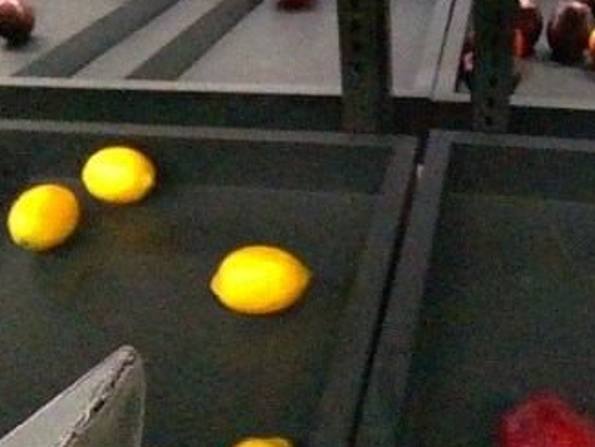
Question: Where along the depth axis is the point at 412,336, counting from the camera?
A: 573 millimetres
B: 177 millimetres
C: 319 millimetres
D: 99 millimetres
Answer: A

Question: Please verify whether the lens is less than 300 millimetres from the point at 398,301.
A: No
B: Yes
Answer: A

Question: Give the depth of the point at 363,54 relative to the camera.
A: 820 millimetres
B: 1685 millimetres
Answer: A

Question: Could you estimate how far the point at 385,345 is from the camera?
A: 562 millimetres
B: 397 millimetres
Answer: A

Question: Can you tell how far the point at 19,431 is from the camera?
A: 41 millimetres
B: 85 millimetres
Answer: B

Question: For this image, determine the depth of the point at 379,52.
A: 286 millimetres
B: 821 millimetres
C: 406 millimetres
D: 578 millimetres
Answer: B

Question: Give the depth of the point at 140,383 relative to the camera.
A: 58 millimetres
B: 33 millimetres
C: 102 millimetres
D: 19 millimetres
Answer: C

